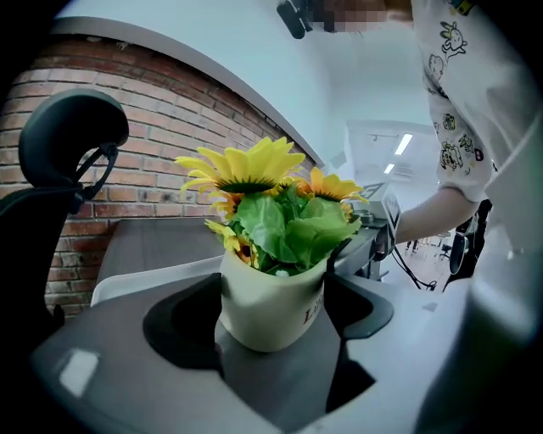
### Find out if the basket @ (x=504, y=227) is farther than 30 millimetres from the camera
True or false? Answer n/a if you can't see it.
n/a

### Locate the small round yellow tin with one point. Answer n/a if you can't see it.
n/a

